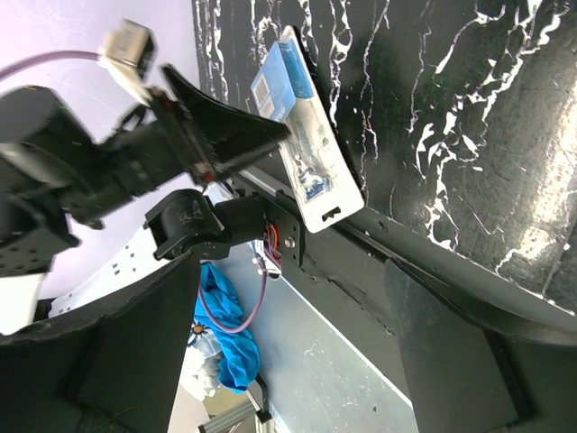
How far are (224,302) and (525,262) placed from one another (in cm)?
57.4

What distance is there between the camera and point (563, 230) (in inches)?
7.47

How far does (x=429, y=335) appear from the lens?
0.323ft

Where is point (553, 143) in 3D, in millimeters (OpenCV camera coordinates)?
(138, -40, 184)

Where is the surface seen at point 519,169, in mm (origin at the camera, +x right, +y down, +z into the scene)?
(131, -29, 201)

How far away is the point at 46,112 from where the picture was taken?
0.802ft

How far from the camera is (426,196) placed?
0.859 feet

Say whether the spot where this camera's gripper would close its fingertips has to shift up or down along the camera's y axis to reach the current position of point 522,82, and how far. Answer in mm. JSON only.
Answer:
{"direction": "up", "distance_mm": 94}

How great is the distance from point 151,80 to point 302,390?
591 mm

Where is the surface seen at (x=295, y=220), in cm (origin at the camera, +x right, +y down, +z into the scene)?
(0.4, 0.0, 42.5)

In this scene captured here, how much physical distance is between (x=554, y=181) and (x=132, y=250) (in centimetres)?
41.8

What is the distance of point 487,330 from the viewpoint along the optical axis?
0.239ft

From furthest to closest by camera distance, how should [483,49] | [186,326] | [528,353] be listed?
[483,49] → [186,326] → [528,353]

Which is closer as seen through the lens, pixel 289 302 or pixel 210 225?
pixel 210 225

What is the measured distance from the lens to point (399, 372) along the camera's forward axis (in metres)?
0.33

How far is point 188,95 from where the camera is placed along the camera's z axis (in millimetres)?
295

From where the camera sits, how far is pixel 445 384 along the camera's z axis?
0.290 feet

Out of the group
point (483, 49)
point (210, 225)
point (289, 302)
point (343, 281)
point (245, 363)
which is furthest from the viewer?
point (245, 363)

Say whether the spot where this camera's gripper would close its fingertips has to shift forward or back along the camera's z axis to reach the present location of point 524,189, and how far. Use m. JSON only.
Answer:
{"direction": "forward", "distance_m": 0.053}

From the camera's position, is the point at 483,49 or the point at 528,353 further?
the point at 483,49

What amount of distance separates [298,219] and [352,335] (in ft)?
0.47

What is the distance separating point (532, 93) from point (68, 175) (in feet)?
1.04

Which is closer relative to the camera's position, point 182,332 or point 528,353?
point 528,353

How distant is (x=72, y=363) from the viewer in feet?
0.22

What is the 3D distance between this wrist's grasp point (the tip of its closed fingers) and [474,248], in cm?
15.4

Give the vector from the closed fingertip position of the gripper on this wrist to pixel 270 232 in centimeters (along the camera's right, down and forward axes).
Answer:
(-2.8, -0.3, 33.2)

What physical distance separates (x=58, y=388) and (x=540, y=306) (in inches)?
9.67
